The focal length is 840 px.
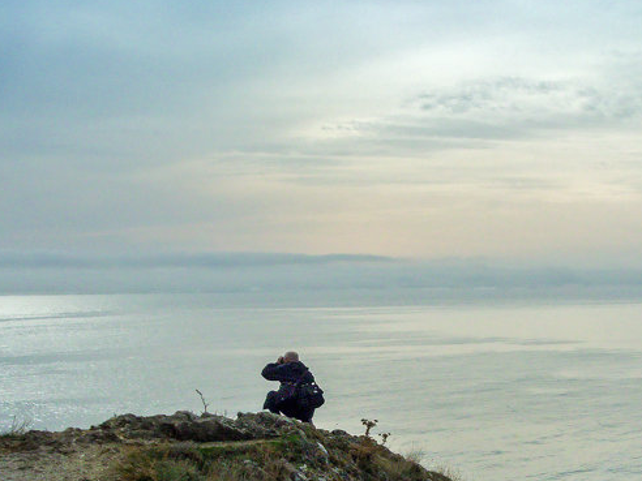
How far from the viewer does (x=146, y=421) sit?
18.2 m

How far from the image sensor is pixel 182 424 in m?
17.1

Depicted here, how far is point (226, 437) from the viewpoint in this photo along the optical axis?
54.5ft

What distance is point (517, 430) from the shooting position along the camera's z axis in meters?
43.2

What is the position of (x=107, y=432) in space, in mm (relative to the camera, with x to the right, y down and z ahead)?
(-4277, 3938, 17303)

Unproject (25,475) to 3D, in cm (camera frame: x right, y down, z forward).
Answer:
(-485, 394, 1421)

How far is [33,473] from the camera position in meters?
14.3

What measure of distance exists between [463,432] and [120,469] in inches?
1241

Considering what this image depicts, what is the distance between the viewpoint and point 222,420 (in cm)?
1756

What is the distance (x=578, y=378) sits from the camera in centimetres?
6610

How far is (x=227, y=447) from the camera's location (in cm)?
1524

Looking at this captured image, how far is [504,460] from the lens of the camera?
3644cm

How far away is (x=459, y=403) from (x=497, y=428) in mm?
9053

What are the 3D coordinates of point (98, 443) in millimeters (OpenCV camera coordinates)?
(-4250, 3976, 16469)
